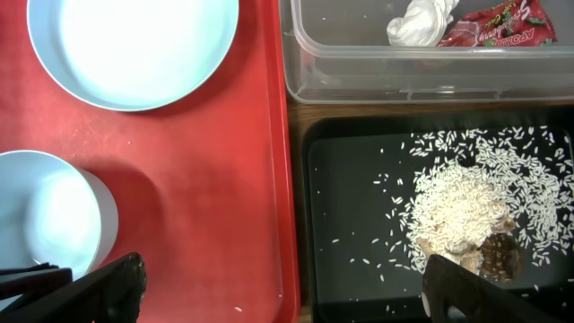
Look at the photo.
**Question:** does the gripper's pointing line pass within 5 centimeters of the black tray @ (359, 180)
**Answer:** no

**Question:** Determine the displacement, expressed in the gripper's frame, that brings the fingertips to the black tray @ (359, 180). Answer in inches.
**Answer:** 2.6 inches to the right, 2.2 inches down, 6.3 inches forward

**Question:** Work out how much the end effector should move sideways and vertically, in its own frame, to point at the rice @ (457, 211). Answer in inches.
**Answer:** 6.0 inches to the right, 3.0 inches down

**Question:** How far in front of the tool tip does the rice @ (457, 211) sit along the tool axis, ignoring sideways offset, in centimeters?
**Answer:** 14.5 centimeters

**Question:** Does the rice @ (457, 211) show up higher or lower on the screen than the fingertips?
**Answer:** higher

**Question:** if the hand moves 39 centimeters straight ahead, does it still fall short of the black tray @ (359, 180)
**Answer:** no

